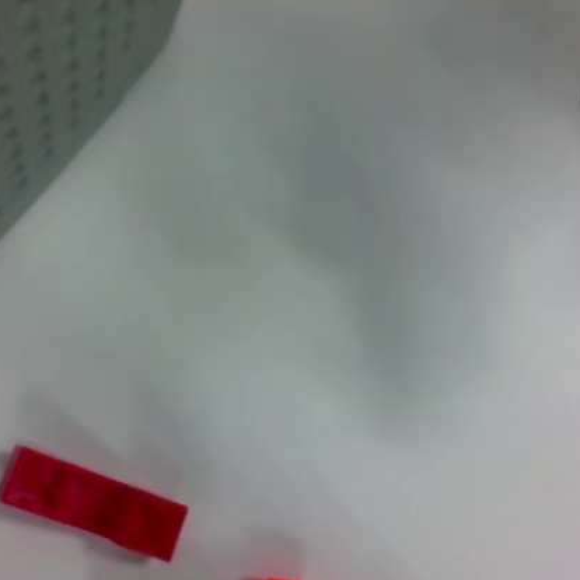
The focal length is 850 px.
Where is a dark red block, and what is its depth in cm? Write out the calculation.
Pixel: (58, 491)
Edge pixels: (6, 471), (178, 535)
Size in the image = √((178 - 6)² + (535 - 471)²) = 184 px
True size ≈ 4.9 cm
Distance from the camera = focal length × true size / size in the image = 850 × 4.9 / 184 = 22.6 cm
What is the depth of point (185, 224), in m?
0.251
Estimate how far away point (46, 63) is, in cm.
17.5
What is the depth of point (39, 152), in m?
0.213
